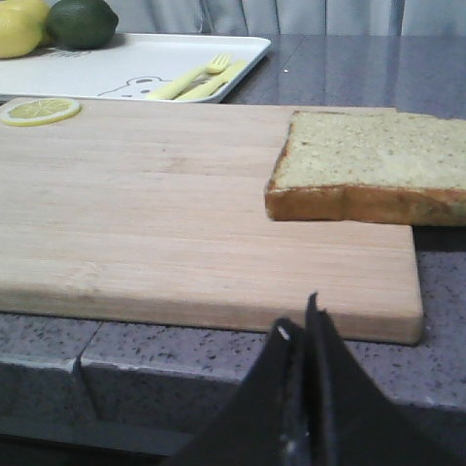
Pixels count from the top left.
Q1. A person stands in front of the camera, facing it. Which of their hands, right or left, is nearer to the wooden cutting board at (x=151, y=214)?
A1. Right

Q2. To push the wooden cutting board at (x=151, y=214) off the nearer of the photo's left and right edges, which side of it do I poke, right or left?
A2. Right

